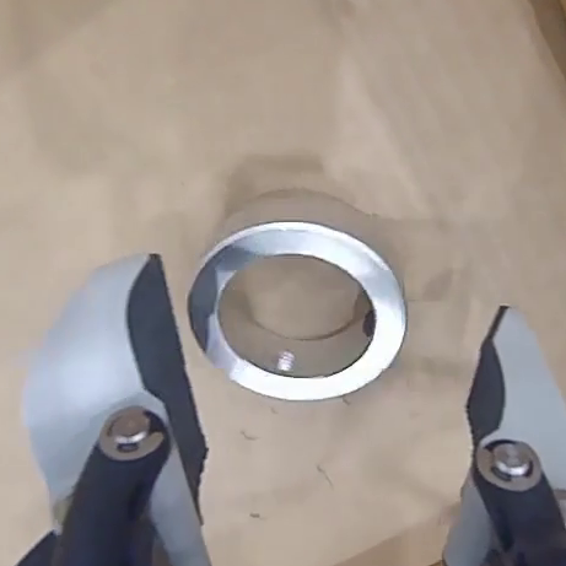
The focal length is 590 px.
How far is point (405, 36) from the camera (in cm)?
12.6
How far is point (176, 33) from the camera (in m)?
0.125
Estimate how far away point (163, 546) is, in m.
0.082
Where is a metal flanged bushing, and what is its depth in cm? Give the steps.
Position in the image: (274, 365)
Opposite edges: (202, 349), (384, 256)
Size in the image = √((384 − 202)² + (349 − 256)²) = 204 px
Actual size ≈ 4.6 cm
Depth = focal length × actual size ÷ size in the image = 590 × 4.6 ÷ 204 = 13.3 cm
